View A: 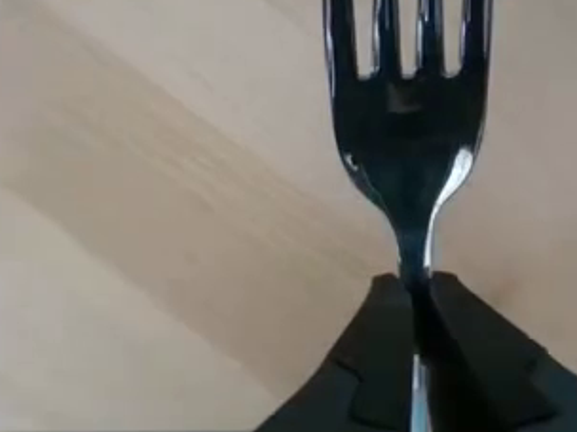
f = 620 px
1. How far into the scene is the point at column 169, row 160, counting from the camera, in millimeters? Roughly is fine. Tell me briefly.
160 millimetres from the camera.
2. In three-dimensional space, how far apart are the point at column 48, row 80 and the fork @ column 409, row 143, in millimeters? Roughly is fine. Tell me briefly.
roughly 106 millimetres
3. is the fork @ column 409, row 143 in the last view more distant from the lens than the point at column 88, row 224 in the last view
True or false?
False.
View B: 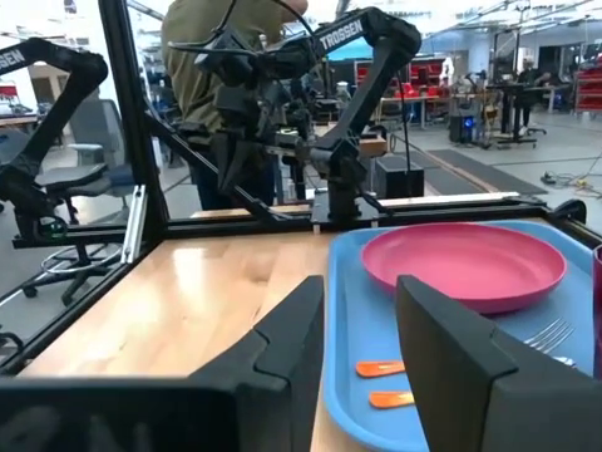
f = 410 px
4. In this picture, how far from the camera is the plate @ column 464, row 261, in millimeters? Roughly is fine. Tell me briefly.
543 millimetres.
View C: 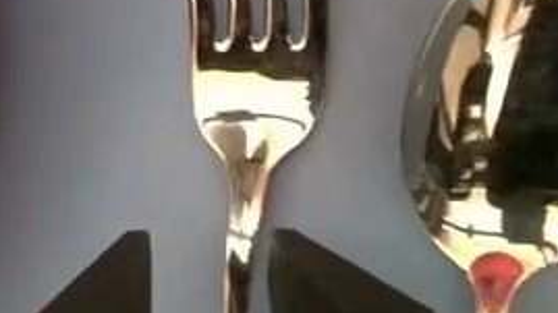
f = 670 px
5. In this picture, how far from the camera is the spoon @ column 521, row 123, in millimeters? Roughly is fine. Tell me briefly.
Around 110 millimetres.
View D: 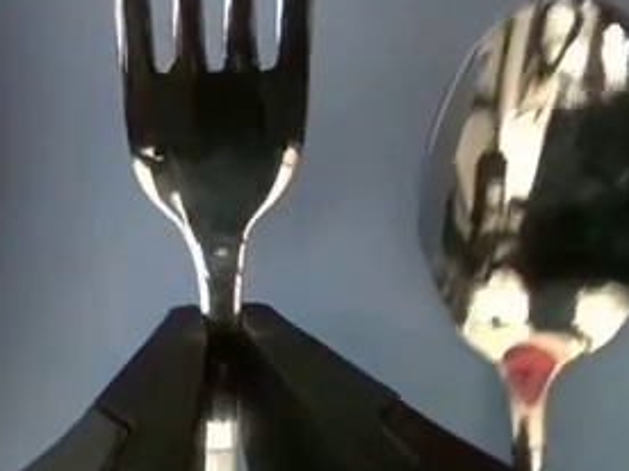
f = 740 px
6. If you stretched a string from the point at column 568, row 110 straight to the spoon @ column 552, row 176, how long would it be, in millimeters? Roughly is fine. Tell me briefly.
Somewhere around 9 millimetres.
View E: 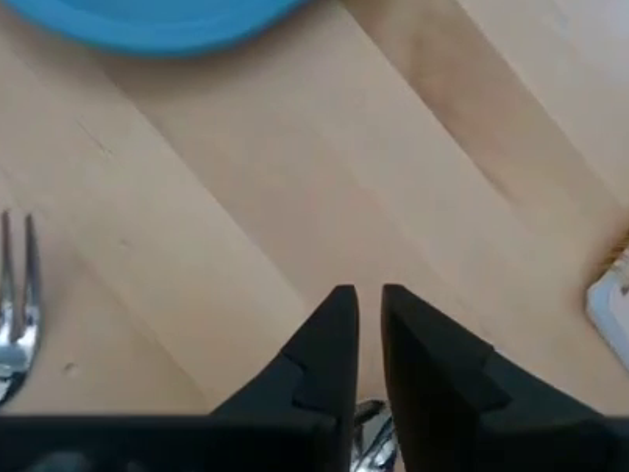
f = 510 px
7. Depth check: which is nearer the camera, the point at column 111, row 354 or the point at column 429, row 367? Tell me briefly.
That's the point at column 429, row 367.
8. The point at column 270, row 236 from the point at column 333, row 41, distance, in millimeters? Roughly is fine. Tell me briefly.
Close to 83 millimetres.
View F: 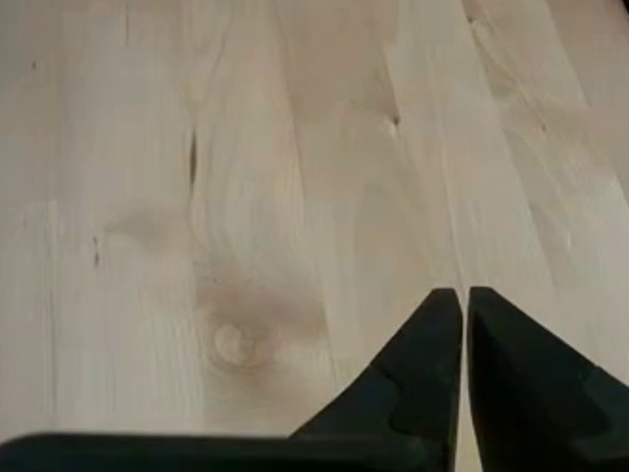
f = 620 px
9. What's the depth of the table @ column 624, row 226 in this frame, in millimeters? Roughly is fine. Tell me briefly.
Close to 271 millimetres.
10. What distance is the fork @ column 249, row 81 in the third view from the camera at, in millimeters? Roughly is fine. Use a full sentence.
The camera is 123 millimetres from the fork @ column 249, row 81 in the third view.
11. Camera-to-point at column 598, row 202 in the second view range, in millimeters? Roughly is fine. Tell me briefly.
I'd say 3127 millimetres.
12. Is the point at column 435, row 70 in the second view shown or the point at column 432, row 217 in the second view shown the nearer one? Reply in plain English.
The point at column 432, row 217 in the second view shown.
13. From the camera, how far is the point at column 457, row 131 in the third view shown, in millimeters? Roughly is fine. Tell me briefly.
I'd estimate 112 millimetres.
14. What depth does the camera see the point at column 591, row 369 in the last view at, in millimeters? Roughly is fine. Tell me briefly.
Roughly 70 millimetres from the viewpoint.
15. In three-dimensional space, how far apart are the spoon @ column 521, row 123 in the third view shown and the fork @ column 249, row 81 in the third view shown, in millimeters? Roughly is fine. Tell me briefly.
I'd say 45 millimetres.
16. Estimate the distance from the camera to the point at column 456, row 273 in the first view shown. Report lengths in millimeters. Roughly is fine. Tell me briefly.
Close to 145 millimetres.
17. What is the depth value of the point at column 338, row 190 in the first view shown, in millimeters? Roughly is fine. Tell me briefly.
Roughly 150 millimetres from the viewpoint.
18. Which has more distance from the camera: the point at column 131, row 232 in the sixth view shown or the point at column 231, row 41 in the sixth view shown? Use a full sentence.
I'd go with the point at column 231, row 41 in the sixth view shown.
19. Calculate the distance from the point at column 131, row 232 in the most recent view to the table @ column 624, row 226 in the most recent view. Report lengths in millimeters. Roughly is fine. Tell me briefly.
Around 216 millimetres.
